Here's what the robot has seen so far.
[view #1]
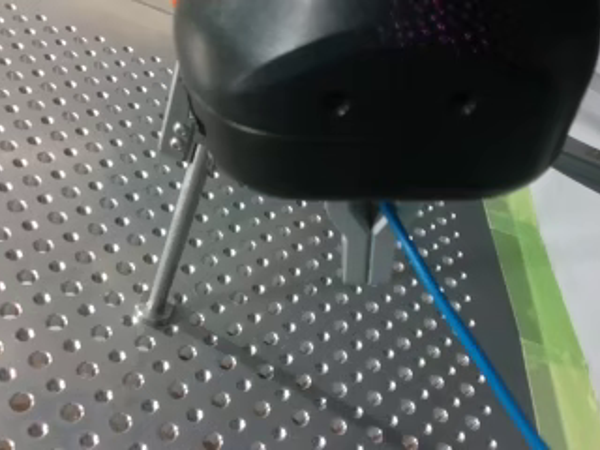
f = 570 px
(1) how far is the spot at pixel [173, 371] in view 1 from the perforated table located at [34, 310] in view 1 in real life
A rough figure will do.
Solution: 7 cm.
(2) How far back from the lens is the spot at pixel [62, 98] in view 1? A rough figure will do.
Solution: 37 cm.
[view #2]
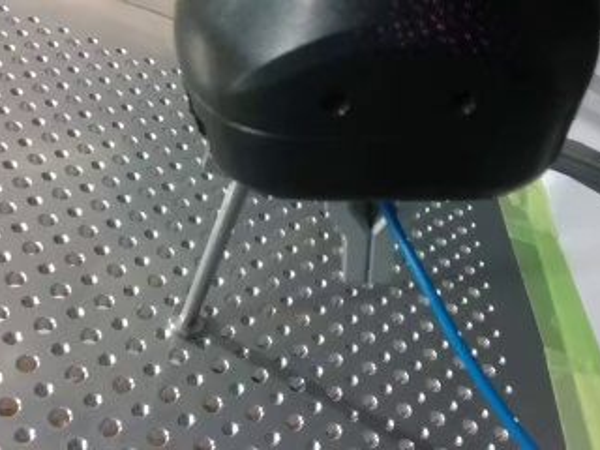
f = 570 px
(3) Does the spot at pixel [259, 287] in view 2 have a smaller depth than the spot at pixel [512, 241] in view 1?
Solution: Yes.
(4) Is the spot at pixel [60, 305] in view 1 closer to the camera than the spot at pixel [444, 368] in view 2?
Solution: Yes.
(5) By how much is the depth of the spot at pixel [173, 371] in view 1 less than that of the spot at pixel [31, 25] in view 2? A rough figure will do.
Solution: 13 cm.
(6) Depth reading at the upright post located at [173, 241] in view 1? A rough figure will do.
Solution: 25 cm.
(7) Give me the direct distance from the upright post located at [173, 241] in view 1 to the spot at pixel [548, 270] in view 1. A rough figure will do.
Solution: 30 cm.
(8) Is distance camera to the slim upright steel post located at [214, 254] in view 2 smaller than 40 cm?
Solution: Yes.
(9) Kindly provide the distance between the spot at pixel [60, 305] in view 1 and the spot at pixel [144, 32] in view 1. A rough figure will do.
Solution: 25 cm.
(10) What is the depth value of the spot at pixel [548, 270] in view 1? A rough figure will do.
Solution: 43 cm.
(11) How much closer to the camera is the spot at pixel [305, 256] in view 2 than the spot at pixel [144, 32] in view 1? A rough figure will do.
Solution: 10 cm.
